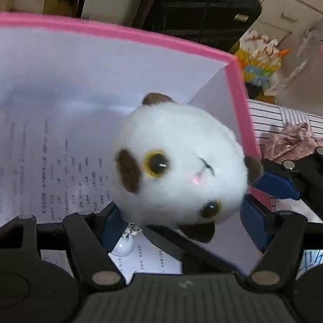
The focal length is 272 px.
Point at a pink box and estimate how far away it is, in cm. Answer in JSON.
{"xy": [107, 32], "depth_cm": 17.4}
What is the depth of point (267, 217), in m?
0.11
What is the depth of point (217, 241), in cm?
22.0
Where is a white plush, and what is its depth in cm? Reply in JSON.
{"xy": [181, 166], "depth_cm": 10.9}
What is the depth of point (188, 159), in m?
0.11
